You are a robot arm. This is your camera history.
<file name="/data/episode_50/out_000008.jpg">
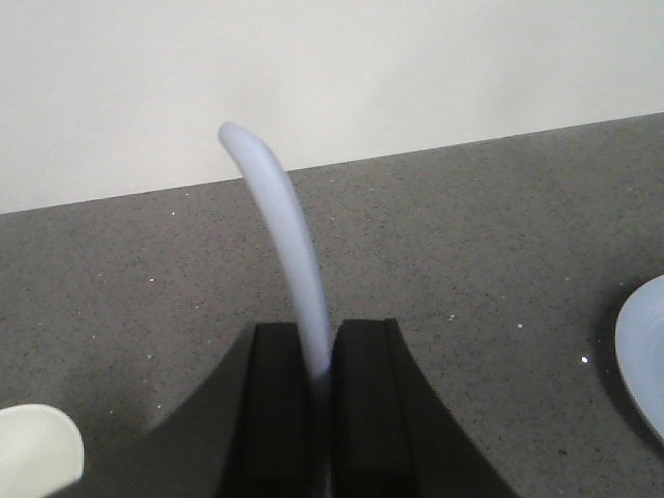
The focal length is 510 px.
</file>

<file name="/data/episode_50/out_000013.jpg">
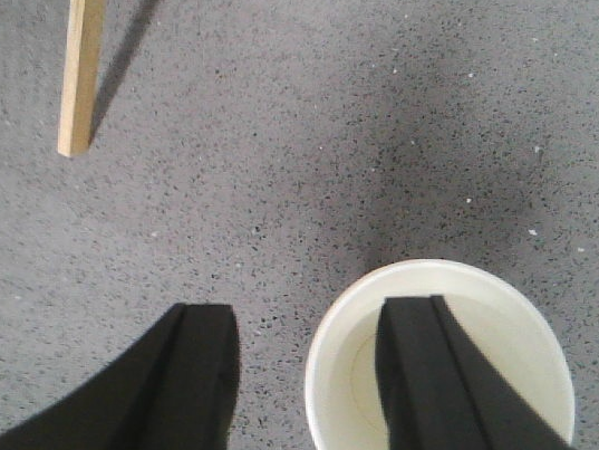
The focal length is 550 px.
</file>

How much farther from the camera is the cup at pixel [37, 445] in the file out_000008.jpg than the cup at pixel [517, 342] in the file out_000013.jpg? 4 inches
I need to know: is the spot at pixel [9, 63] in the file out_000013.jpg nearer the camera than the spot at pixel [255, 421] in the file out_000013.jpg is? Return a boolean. false
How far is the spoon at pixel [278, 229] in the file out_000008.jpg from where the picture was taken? 4 inches
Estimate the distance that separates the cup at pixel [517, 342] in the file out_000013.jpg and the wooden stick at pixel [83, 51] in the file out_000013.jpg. 12 inches
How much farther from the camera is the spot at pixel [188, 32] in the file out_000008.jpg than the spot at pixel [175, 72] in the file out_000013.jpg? 6 inches
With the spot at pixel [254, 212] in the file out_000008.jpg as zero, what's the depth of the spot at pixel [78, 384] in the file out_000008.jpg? -6 inches
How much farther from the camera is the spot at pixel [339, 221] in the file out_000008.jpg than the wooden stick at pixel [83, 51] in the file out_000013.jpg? 10 inches
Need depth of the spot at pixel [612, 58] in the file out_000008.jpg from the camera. 25 inches
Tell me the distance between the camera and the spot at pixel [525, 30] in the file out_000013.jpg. 14 inches
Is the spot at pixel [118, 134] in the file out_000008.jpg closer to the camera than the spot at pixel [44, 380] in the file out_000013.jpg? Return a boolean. false
